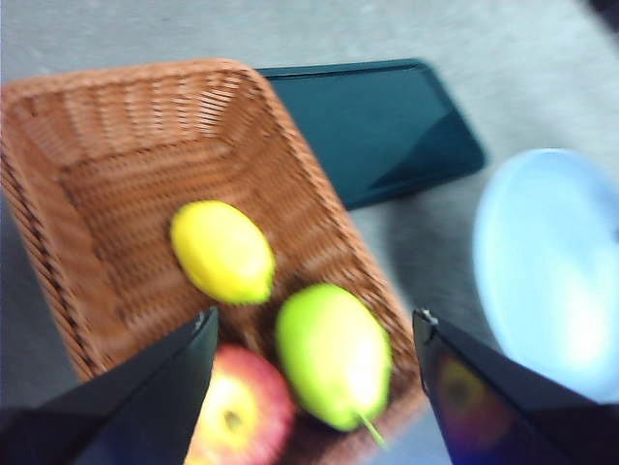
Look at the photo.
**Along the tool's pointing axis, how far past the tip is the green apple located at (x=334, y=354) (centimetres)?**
10.5

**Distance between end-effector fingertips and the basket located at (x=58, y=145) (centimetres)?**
26.6

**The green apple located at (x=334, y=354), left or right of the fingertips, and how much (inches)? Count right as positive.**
0.4

